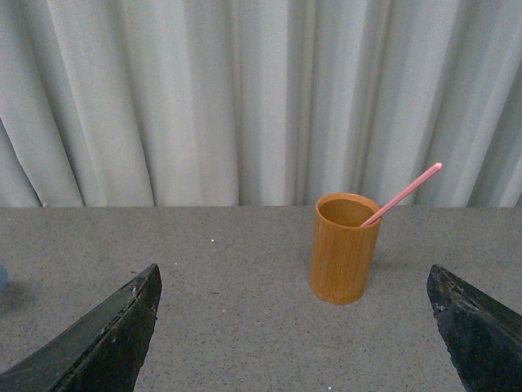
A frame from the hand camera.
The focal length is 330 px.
The salmon-pink chopstick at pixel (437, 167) sits 287 millimeters from the gripper's fingertips.
To grasp the cup, the jaws have to slide right.
Counting only the direction the gripper points, the cup is ahead of the jaw tips by 231 millimeters.
